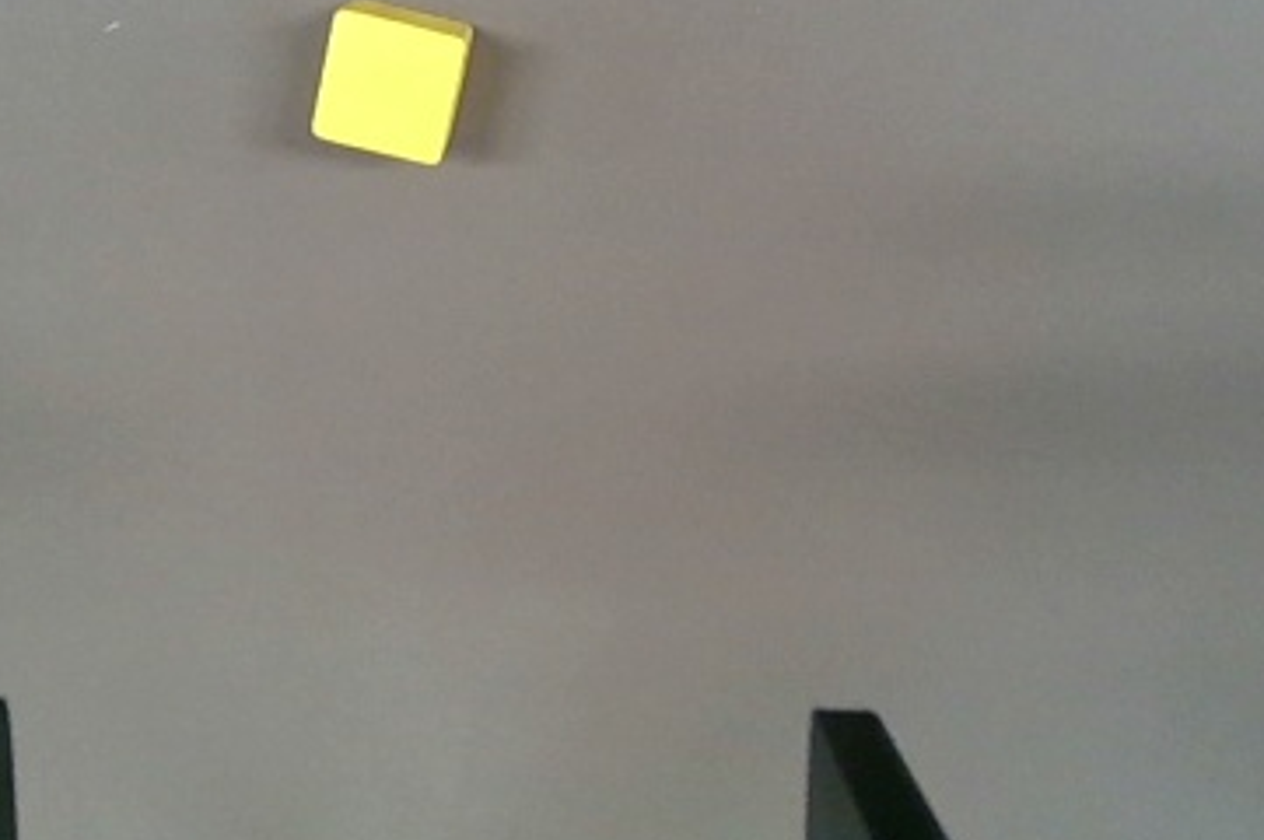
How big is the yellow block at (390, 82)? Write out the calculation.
Physical size ≈ 5.5 cm
Edge pixels: (374, 153), (408, 10)
Size in pixels = √((408 − 374)² + (153 − 10)²) = 147 px
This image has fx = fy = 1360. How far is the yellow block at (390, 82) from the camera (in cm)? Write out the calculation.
Distance from the camera = focal length × physical size ÷ size in pixels = 1360 × 5.5 ÷ 147 = 50.9 cm
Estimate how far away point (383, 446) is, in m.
0.598
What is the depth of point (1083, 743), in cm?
62.8
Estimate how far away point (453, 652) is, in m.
0.625
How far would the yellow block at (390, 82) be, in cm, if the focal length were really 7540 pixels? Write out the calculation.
Distance from the camera = focal length × physical size ÷ size in pixels = 7540 × 5.5 ÷ 147 = 282.1 cm
